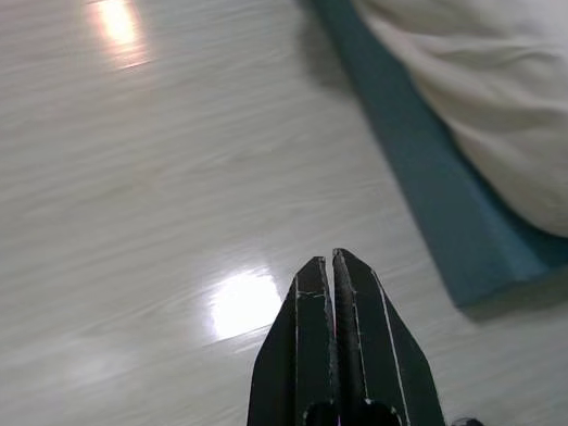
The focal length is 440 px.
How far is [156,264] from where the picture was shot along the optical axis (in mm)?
797

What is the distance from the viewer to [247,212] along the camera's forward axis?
831 millimetres

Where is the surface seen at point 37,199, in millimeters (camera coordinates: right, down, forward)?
(-469, -25, 832)

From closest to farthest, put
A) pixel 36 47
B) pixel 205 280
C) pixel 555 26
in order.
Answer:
pixel 555 26
pixel 205 280
pixel 36 47

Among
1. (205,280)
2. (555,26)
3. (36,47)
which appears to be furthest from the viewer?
(36,47)

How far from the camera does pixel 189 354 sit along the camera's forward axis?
0.731m

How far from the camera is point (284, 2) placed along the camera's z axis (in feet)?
3.260

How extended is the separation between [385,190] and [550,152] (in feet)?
1.301

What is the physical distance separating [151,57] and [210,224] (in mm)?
399

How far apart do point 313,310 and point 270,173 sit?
2.556ft

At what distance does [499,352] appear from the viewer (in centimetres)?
78.9

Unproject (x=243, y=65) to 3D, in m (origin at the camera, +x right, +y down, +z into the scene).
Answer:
(-0.084, -0.311, 0.933)

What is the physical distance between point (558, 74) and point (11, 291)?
2.906 ft

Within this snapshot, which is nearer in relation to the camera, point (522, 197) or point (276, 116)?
point (522, 197)

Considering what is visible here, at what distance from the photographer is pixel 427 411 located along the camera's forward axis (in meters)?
0.068

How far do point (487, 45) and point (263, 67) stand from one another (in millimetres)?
528

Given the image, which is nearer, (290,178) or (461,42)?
(461,42)

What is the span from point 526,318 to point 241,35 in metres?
0.806

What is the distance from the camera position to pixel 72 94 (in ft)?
2.949

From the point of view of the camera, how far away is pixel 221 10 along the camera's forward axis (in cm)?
98.4

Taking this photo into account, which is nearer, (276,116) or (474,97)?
(474,97)

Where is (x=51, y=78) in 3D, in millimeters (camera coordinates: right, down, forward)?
(-485, -280, 910)

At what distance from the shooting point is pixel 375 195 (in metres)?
0.843
